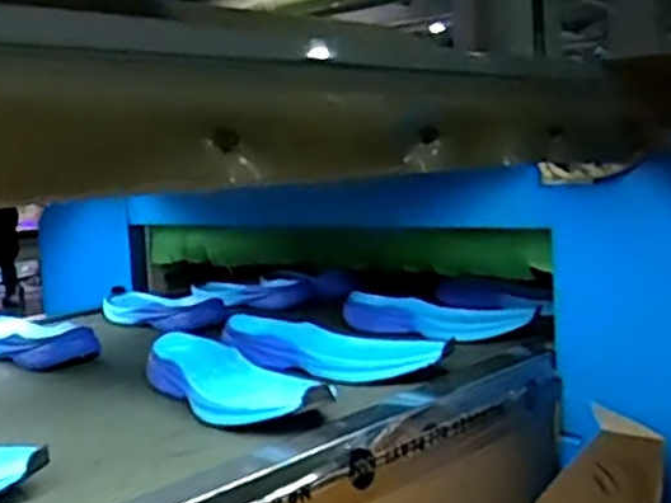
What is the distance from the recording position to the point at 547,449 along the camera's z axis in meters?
1.02

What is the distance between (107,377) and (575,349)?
1.789 feet

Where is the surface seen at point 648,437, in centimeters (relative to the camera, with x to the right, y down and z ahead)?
(31.6, 18.9, 91.5)

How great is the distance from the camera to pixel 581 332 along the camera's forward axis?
1.02m

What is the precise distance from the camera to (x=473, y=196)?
1083 millimetres

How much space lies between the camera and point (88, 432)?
79.7cm

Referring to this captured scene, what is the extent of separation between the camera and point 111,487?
25.30 inches

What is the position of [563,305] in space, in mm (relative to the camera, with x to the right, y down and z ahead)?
(267, 63, 1044)

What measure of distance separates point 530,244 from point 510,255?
0.05 meters

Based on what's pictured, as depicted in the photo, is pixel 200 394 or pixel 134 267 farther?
pixel 134 267

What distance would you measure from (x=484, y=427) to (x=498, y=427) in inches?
1.14

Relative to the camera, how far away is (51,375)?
39.85 inches

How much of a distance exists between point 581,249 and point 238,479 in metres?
0.55

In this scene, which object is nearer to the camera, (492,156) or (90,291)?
(492,156)

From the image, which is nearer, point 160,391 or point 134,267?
point 160,391

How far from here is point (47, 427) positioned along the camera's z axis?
82.7 cm

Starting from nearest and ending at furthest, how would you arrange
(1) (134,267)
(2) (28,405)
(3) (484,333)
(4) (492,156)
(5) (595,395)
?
(4) (492,156) < (2) (28,405) < (5) (595,395) < (3) (484,333) < (1) (134,267)

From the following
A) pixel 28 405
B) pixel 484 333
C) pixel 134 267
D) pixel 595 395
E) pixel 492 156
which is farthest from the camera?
pixel 134 267

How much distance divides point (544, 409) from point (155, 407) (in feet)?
1.46

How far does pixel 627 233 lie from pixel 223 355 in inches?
18.59

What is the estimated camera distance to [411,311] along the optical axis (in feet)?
3.87

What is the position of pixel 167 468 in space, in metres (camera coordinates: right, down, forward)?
(-0.137, 0.176, 0.683)

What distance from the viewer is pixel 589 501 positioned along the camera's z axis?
947 millimetres
